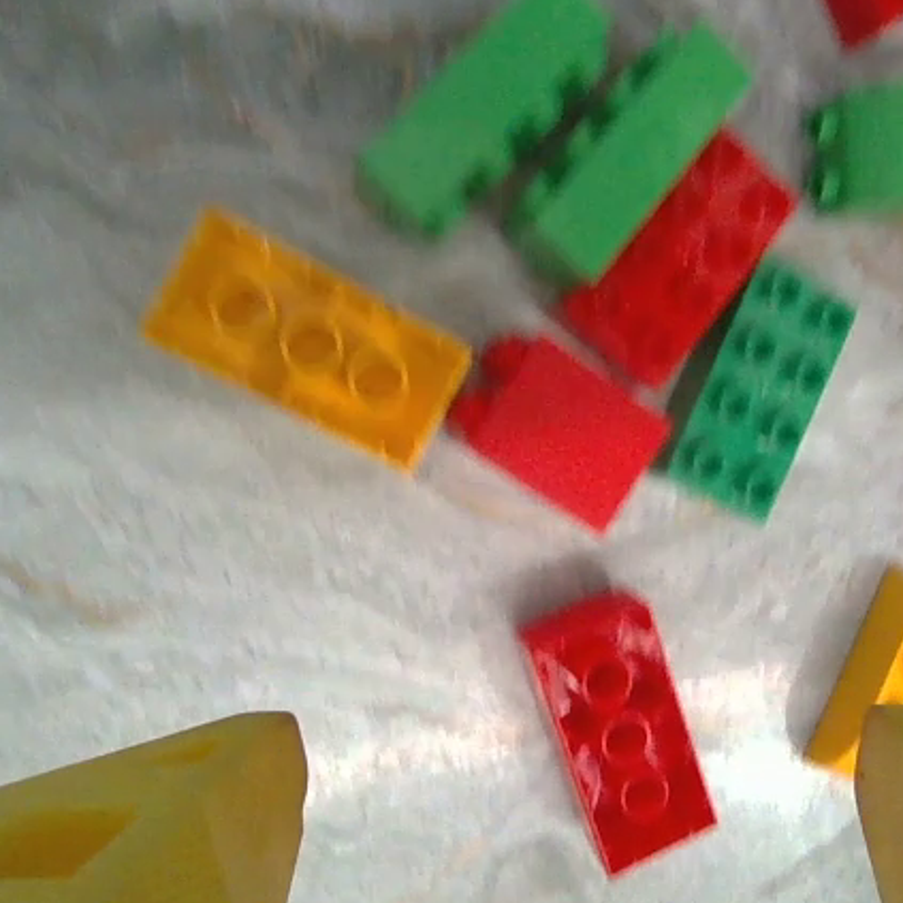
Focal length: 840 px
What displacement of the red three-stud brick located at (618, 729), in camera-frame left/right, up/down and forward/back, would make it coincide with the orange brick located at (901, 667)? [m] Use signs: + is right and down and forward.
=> 0.081, -0.009, 0.024
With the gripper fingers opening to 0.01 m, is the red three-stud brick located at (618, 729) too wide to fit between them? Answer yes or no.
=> yes
